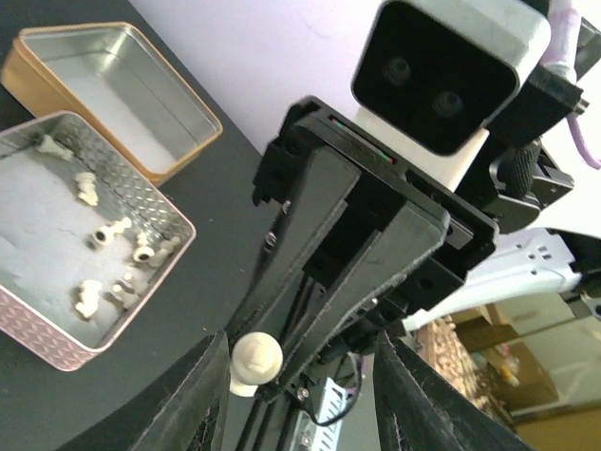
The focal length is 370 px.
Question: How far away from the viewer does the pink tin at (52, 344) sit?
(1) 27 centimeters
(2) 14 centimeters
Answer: (1)

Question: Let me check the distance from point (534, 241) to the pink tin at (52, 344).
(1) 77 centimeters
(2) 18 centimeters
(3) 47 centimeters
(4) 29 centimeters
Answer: (3)

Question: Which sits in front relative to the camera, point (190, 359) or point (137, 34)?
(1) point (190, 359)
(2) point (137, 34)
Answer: (1)

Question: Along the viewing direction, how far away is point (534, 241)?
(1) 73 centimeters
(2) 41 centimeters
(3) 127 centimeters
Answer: (2)

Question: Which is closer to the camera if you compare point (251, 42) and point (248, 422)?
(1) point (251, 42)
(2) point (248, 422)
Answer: (2)

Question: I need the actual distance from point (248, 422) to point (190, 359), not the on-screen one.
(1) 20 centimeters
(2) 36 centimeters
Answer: (2)

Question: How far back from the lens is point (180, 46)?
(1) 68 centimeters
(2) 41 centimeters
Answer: (1)

